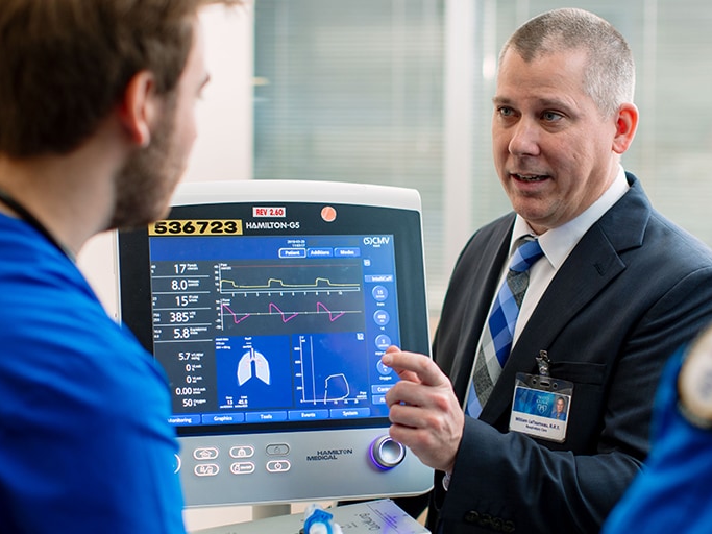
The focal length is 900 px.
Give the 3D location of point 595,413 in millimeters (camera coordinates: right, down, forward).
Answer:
(423, 259, 1558)

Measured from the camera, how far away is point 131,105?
0.95 metres

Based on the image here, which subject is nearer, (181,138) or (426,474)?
(181,138)

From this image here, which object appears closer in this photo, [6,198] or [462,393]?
[6,198]

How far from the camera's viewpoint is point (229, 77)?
3437 millimetres

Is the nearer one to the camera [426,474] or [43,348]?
[43,348]

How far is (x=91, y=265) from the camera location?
9.39 feet

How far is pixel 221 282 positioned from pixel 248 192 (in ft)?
0.54

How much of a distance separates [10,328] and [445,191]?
9.77 feet

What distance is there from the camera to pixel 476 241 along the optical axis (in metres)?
2.07

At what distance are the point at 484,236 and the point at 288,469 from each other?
0.79 metres

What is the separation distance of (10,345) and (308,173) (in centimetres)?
312

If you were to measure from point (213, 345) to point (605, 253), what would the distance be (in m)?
0.74

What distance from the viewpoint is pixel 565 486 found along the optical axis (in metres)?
1.47

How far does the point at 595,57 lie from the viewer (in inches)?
70.3

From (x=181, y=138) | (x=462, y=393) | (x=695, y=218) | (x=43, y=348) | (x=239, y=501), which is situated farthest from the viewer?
(x=695, y=218)

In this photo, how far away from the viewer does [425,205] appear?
12.3 feet

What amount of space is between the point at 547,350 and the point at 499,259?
343mm

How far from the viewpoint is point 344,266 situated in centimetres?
156

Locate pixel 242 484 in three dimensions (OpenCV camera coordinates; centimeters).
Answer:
(-19, 36, 150)

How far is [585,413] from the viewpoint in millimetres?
1561

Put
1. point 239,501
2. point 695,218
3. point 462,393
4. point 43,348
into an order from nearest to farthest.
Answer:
point 43,348 → point 239,501 → point 462,393 → point 695,218

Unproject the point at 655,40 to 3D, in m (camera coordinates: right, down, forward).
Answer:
(1.16, -0.88, 3.42)
